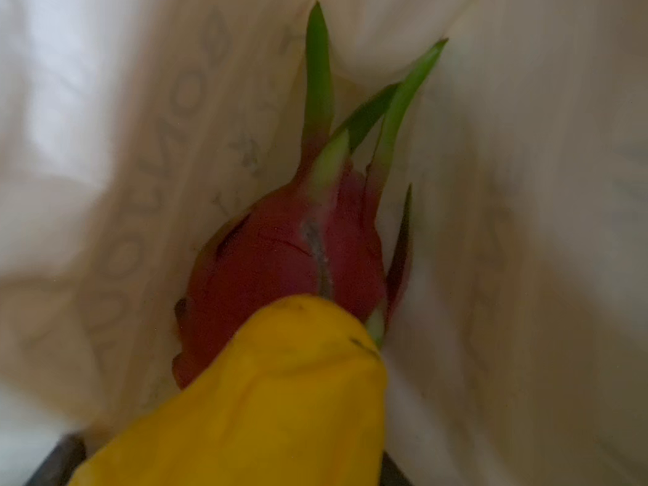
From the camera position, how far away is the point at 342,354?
0.081 metres

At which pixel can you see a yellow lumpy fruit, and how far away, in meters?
[241,433], 0.069 meters

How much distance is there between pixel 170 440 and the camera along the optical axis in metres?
0.067

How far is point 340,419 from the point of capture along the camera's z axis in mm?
76

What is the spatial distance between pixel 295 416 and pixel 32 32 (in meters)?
0.069

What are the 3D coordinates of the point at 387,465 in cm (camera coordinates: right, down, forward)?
(1.1, 4.0, 8.7)

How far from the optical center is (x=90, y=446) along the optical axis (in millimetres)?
111

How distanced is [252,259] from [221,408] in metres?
0.091

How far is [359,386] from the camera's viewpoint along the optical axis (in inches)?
3.16

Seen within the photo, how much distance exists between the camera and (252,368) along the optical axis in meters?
0.075

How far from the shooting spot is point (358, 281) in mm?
168

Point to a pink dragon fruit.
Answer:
(286, 267)

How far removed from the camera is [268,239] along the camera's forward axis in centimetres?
16.1

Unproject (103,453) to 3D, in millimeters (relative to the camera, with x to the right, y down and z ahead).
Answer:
(-38, 34, 65)
